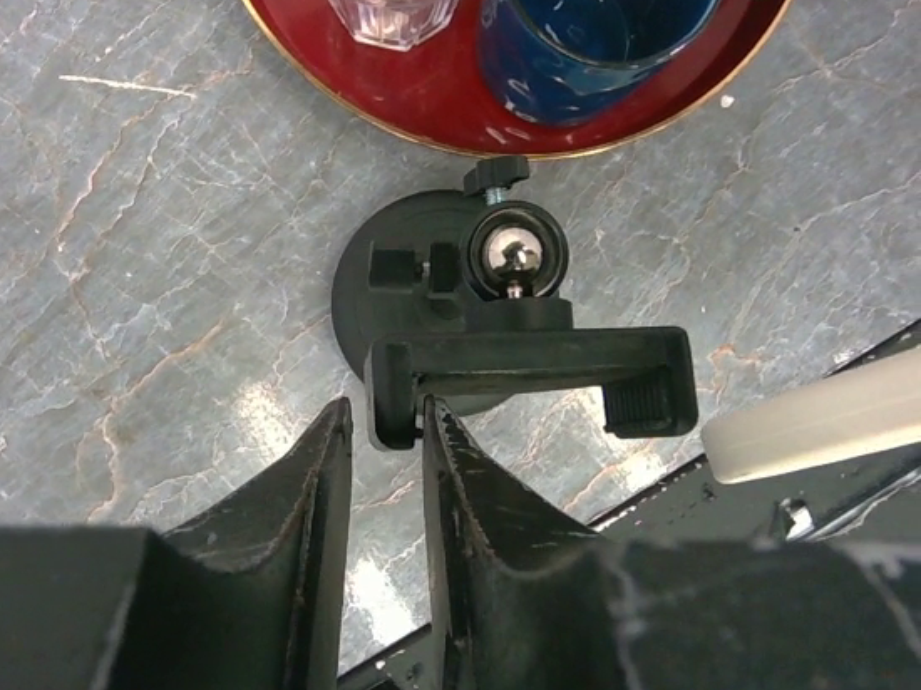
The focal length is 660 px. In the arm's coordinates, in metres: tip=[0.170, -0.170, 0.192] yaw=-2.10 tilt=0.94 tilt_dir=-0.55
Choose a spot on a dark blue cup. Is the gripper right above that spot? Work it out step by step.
Dark blue cup: at (603, 14)
Going straight down, the gripper lands at: (387, 414)
Error right in the picture ≈ 0.110 m
Error up in the picture ≈ 0.187 m
Picture right, in the arm's axes = (cos(yaw), sin(yaw)) = (cos(-2.10), sin(-2.10)) = (-0.505, -0.863)
Picture up, in the arm's axes = (-sin(yaw), cos(yaw)) = (0.863, -0.505)
Move = error right * picture right + error up * picture up = 0.110 * (-0.505, -0.863) + 0.187 * (0.863, -0.505) = (0.106, -0.189) m
Target = tip + move = (0.170, -0.170) + (0.106, -0.189) = (0.276, -0.359) m
Length of the move = sqrt(0.106^2 + (-0.189)^2) = 0.217 m
Lined up (within 0.02 m)? 0.217 >= 0.02, so no
